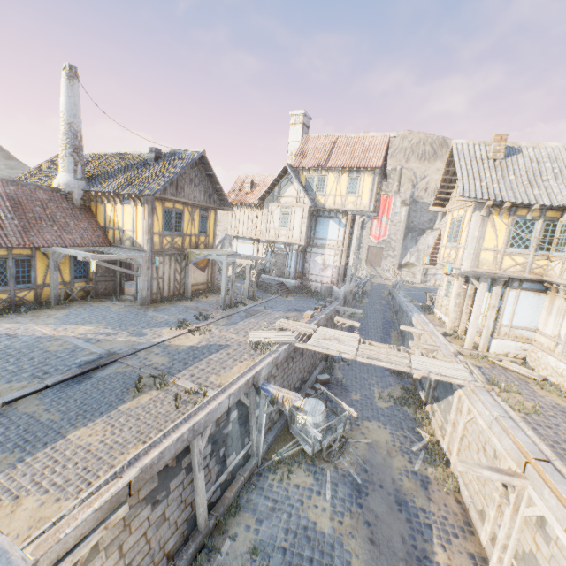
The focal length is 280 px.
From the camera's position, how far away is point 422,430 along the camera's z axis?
41.3 ft

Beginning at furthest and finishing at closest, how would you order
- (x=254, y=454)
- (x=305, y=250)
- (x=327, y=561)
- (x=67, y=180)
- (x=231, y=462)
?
1. (x=305, y=250)
2. (x=67, y=180)
3. (x=254, y=454)
4. (x=231, y=462)
5. (x=327, y=561)

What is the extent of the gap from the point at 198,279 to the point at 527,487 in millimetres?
17889

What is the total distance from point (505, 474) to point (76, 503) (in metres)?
9.01

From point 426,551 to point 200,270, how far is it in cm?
1692

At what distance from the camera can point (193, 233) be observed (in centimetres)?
1809

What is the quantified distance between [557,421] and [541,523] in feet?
12.6

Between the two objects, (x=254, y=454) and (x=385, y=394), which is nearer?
(x=254, y=454)

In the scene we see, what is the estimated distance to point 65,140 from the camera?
49.9 ft

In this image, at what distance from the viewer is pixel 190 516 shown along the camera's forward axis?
702 cm

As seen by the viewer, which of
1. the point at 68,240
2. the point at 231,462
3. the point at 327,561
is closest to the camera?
the point at 327,561

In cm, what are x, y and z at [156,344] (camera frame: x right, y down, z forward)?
(-489, 237, 1091)

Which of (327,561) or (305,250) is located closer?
(327,561)

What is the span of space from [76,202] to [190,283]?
24.8 ft

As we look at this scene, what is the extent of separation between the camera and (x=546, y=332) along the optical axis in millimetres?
12148

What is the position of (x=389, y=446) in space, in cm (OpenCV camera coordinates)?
(435, 666, 1155)

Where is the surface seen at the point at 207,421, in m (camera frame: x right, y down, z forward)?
(-1.94, 3.55, 7.26)

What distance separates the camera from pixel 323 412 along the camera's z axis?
10.3 meters

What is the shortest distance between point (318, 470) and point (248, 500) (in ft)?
8.76

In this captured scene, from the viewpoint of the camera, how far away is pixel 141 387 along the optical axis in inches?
311

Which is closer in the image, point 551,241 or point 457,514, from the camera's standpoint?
point 457,514

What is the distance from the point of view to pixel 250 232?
2612 cm

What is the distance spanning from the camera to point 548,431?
8156mm
